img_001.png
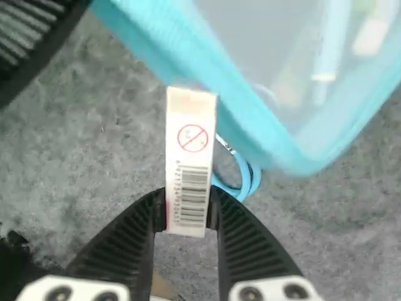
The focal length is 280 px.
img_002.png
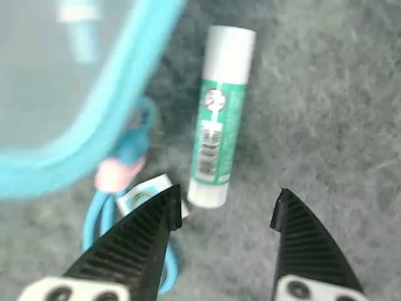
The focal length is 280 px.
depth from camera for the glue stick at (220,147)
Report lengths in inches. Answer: 5.2
